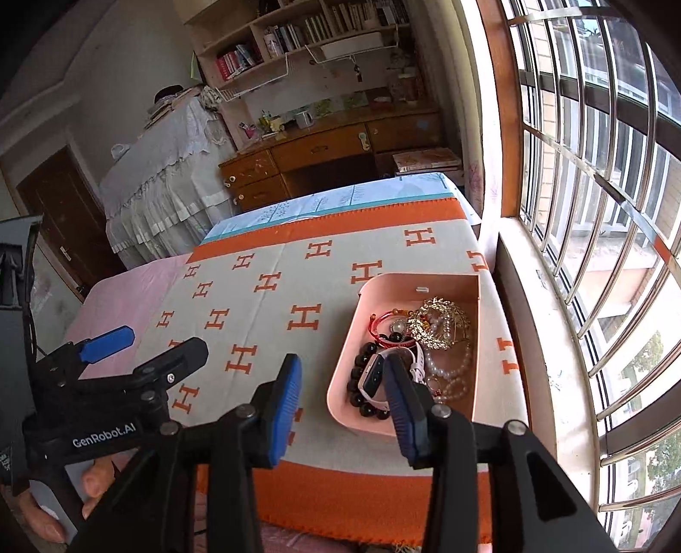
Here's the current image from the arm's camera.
(1) Give the depth of the gold ornament at x=439, y=323 relative to the camera.
Solution: roughly 27cm
(2) Please report how much more distance separates the camera from the point at x=130, y=216 than from the white-strapped watch at x=374, y=374.
Solution: roughly 129cm
(3) Please report the distance between the lens and the point at x=178, y=314.
Solution: roughly 46cm
